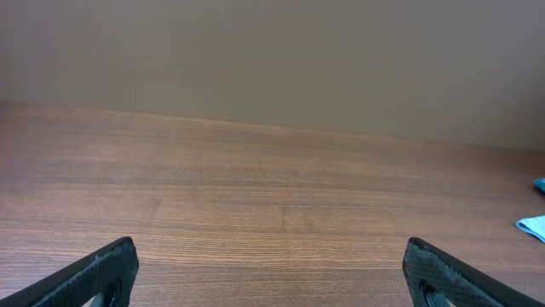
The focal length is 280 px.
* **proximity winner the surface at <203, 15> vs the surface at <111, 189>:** surface at <111, 189>
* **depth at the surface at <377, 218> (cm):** 39.5
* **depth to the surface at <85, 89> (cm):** 54.8
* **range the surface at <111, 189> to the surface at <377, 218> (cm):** 36.8
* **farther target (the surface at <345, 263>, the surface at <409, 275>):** surface at <345, 263>
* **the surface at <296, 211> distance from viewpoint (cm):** 38.3
